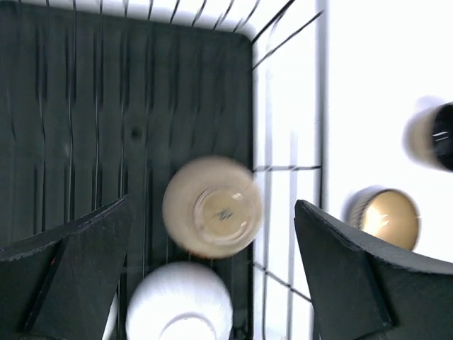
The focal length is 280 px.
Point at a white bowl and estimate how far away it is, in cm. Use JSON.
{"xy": [181, 301], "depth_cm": 26.9}
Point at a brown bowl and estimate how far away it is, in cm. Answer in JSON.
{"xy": [386, 214], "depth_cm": 44.6}
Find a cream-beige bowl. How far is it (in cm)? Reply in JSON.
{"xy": [211, 205], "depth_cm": 26.8}
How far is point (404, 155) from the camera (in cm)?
48.3
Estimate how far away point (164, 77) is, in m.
0.351
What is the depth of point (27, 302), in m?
0.067
